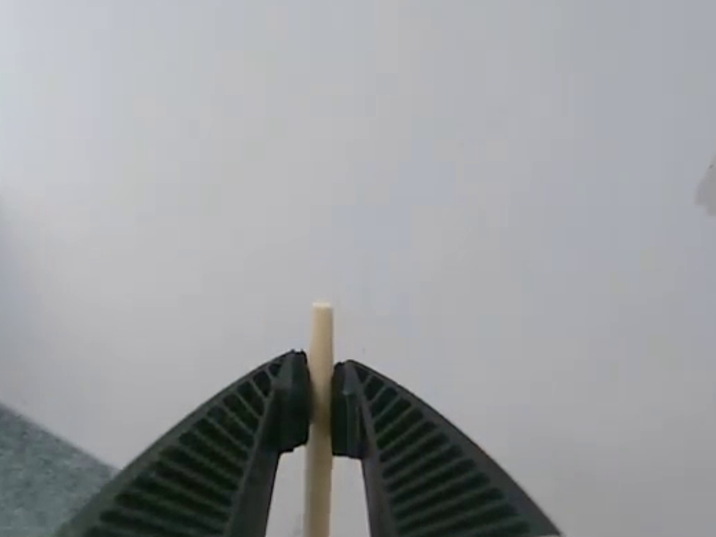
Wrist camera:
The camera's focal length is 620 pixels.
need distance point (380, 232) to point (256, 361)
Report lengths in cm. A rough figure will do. I'd say 14 cm.
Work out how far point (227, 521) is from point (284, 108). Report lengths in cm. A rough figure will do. Estimated: 30 cm.
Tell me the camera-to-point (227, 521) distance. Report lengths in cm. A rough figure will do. 9 cm from the camera.
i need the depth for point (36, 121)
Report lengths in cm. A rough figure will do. It's 44 cm away.
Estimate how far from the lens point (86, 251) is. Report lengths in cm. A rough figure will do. Point (86, 251) sits about 46 cm away.
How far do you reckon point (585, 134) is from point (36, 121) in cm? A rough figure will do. Best guess: 36 cm.
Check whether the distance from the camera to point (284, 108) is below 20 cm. no
